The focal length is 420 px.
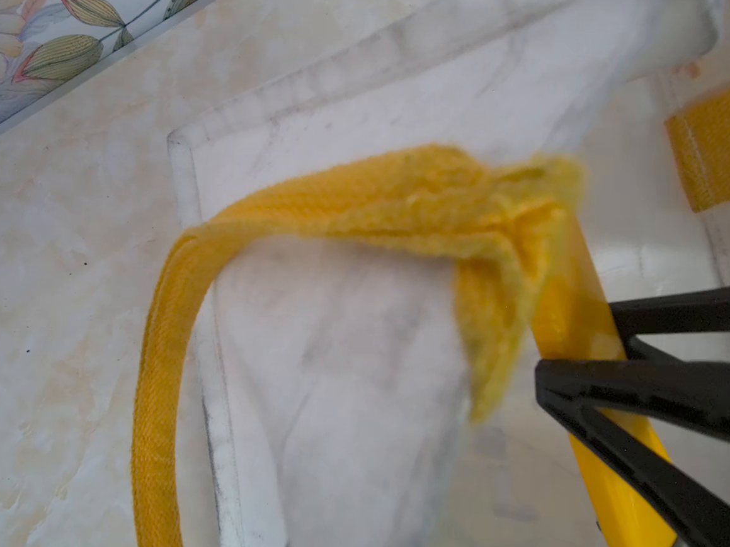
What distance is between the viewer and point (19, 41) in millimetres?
303

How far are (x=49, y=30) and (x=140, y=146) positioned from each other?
10.3 cm

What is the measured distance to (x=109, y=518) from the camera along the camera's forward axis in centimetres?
27.8

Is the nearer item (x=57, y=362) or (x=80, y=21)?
(x=57, y=362)

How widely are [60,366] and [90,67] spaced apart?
0.250m

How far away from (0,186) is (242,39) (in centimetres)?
22.7

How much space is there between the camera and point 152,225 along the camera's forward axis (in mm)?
322

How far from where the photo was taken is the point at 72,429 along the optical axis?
28.5cm

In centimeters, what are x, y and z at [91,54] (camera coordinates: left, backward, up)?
(24.2, -35.5, 18.1)

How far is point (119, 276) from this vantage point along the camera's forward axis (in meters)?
0.311

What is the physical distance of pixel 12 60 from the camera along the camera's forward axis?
1.017 feet

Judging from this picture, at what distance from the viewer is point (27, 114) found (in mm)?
333

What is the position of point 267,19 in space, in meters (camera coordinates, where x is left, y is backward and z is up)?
(0.088, -0.373, 0.211)

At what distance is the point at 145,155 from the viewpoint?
13.12 inches

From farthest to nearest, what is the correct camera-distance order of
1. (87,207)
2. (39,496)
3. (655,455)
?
1. (87,207)
2. (39,496)
3. (655,455)

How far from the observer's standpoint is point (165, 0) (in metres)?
0.366

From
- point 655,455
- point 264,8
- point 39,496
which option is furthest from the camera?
point 264,8

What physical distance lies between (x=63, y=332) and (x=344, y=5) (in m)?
0.348

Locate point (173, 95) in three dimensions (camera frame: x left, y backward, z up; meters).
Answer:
(0.163, -0.347, 0.141)

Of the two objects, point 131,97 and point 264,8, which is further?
point 264,8

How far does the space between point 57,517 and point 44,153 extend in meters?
0.259

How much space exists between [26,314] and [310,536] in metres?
0.329

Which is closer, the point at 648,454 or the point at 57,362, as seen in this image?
the point at 648,454
